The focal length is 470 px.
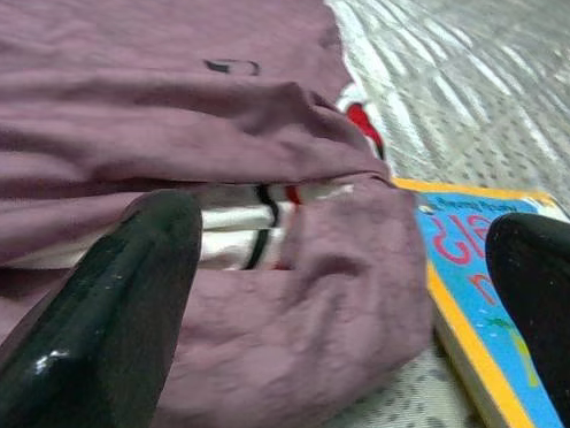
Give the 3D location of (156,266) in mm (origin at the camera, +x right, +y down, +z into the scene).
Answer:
(-20, 8, 76)

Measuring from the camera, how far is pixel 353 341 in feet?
0.516

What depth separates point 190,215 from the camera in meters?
0.097

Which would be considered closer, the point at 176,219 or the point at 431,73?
the point at 176,219

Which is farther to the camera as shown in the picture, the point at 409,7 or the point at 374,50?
the point at 409,7

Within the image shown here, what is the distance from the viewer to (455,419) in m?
0.192

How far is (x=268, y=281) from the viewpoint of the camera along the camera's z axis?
17.2 centimetres

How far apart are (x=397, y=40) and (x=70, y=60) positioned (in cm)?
37.1

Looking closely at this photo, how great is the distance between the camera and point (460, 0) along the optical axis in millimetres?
740

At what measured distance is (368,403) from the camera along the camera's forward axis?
191 mm

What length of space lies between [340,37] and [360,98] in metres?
0.182

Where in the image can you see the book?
(490, 299)

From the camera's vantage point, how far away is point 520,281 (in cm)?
8.6

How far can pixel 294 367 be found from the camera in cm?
14.6

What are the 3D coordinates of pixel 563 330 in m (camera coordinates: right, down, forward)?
(0.045, 0.019, 0.072)

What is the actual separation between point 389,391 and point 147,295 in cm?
15.3

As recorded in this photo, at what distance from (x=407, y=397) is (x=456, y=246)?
0.334 feet

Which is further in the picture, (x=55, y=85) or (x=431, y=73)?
(x=431, y=73)
